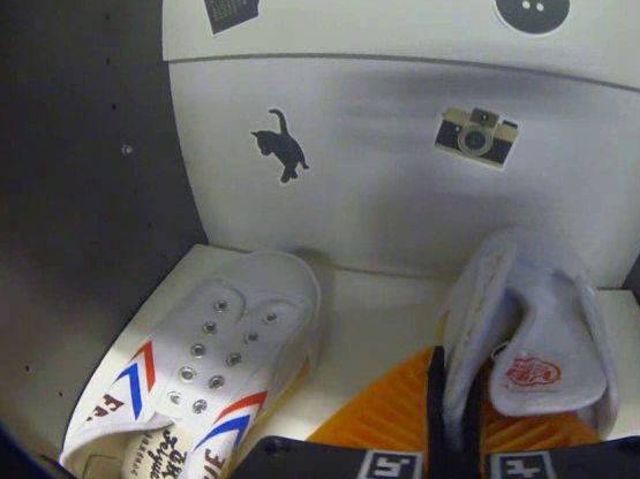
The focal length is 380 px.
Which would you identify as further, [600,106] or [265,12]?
[265,12]

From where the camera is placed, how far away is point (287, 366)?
172 mm

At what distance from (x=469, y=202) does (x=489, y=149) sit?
0.040m

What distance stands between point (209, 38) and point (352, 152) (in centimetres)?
12.4

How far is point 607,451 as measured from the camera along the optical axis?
53 millimetres

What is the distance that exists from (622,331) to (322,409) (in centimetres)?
18.6

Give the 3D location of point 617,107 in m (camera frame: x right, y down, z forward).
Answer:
(0.148, -0.078, 0.138)

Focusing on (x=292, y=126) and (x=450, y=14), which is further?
(x=292, y=126)

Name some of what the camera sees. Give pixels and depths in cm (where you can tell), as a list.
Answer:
- white back panel [406, 151]: 19.8 cm
- white cabinet floor [371, 325]: 21.6 cm
- white shelf [428, 18]: 14.8 cm
- open shoe cabinet [49, 118]

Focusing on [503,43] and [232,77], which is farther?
[232,77]

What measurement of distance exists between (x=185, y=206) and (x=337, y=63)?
0.169 metres

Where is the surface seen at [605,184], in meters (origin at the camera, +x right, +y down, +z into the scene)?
(0.160, -0.034, 0.168)

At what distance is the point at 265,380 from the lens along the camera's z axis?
0.511 feet

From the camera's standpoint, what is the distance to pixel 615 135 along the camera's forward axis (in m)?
0.147

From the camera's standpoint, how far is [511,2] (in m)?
0.128

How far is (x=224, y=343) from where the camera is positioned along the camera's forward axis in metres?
0.172

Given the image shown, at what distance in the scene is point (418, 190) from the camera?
0.694 ft

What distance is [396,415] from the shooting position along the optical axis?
0.100 meters
